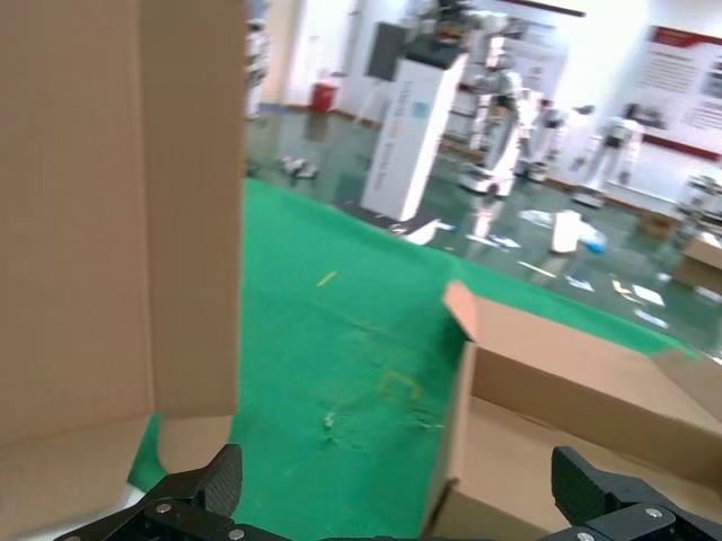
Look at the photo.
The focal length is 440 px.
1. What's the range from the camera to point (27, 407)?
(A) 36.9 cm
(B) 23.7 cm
B
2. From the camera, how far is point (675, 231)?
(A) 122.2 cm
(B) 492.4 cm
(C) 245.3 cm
B
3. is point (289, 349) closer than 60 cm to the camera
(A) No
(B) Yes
B
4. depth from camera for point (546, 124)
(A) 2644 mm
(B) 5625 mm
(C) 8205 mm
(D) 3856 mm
B
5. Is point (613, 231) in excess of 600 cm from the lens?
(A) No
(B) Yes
A
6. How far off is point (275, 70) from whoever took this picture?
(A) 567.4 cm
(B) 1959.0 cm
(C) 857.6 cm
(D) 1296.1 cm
A
